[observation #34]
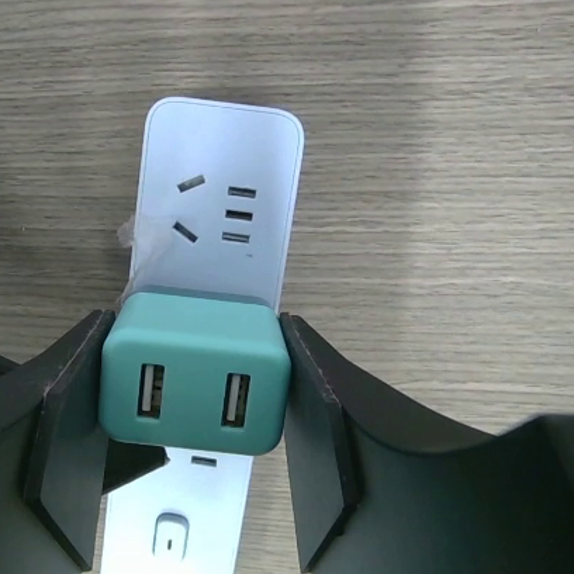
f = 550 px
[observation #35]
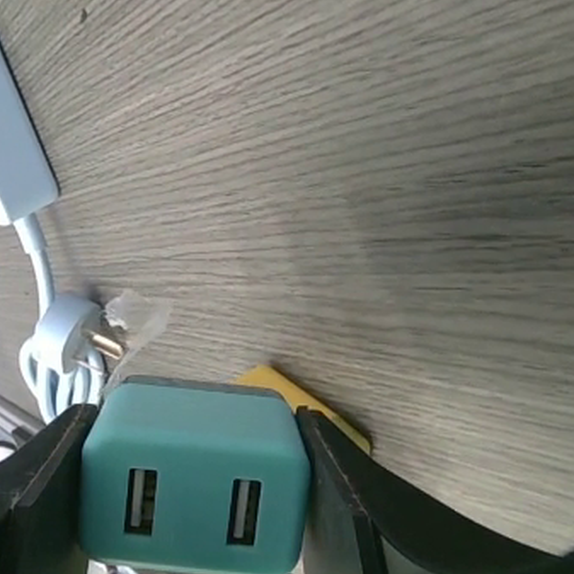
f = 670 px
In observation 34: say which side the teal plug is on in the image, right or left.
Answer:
Left
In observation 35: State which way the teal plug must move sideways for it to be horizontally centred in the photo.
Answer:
Right
